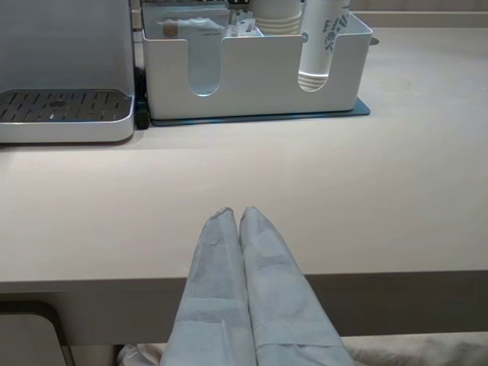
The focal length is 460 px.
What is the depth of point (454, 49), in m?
0.82
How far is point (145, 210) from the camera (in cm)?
45.8
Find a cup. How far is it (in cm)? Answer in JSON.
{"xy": [325, 20], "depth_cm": 54.6}
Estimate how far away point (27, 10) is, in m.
0.53
